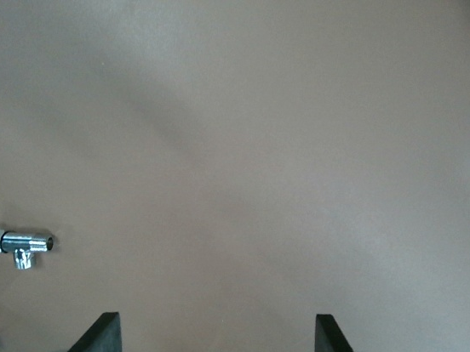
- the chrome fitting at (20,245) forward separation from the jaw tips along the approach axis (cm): 18
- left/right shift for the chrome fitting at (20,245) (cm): 22 to the left
